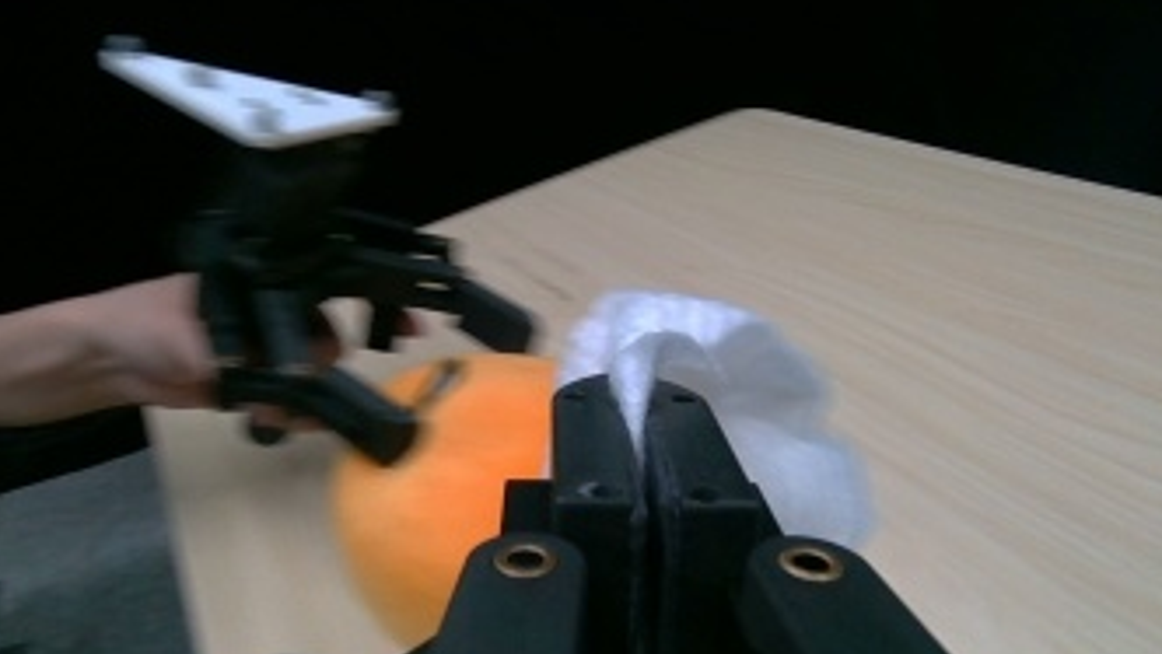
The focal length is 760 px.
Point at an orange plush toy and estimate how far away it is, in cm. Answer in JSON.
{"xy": [418, 508], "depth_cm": 24.0}
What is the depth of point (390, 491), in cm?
24.7
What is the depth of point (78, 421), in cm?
35.5
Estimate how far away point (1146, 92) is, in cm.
136.0
